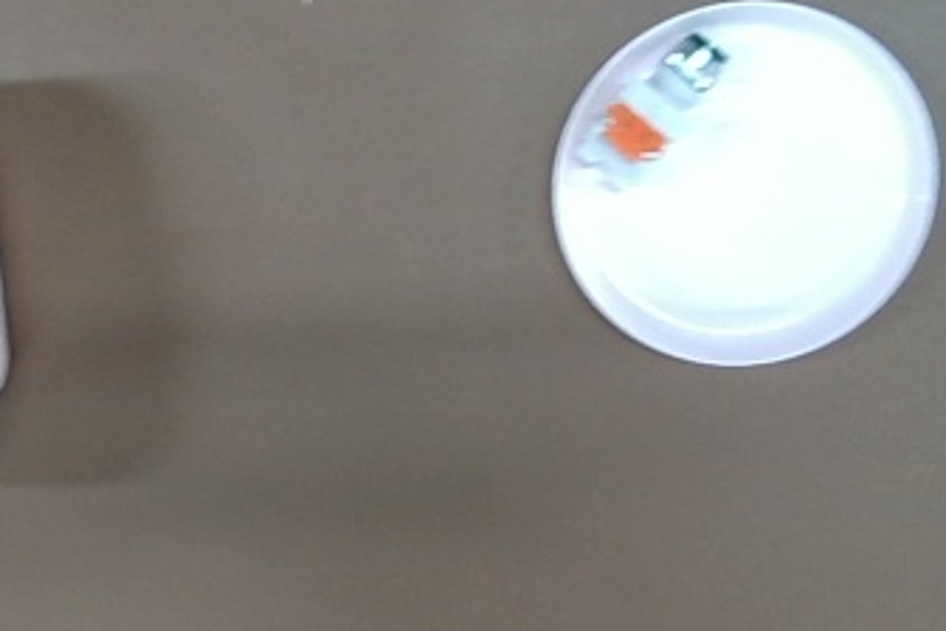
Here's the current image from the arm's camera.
[request] width check, the white plate vs 10 centimetres: is it wider
(yes/no)
[reply] yes
